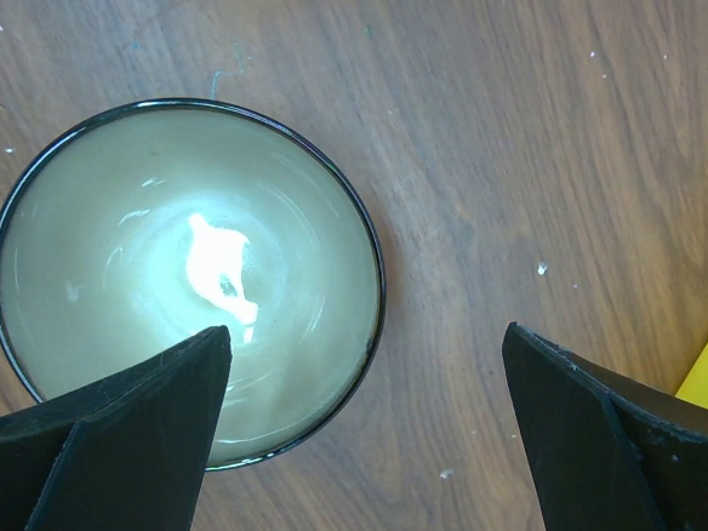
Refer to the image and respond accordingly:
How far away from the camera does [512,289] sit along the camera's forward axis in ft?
0.786

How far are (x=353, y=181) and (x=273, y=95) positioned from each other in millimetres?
52

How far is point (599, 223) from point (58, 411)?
23.9 centimetres

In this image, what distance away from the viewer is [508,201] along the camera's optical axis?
9.14 inches

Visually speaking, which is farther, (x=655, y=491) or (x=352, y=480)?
(x=352, y=480)

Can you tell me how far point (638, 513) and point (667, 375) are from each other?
0.737 ft

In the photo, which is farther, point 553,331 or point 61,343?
point 553,331

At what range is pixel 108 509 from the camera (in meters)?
0.080

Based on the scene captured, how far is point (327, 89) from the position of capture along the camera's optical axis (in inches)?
8.55

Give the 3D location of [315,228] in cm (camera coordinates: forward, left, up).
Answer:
(19.8, 1.6, 1.5)

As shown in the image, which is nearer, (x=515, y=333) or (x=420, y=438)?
(x=515, y=333)

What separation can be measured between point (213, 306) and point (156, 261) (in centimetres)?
3.1

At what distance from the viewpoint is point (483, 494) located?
0.847 ft

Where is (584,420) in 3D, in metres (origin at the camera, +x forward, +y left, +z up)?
(0.091, -0.045, -0.030)

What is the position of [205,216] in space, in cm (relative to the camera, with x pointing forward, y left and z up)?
(20.8, 6.4, 2.1)

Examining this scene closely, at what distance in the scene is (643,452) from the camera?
0.071m

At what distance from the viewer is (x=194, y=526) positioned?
0.812 ft

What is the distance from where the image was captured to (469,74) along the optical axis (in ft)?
0.724

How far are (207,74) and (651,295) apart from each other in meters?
0.246

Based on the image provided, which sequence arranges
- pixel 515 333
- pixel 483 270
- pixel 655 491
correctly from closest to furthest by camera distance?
1. pixel 655 491
2. pixel 515 333
3. pixel 483 270

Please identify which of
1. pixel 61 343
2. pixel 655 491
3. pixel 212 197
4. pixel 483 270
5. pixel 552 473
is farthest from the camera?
pixel 483 270

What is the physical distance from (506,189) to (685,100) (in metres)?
0.101

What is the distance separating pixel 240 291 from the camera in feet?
0.717
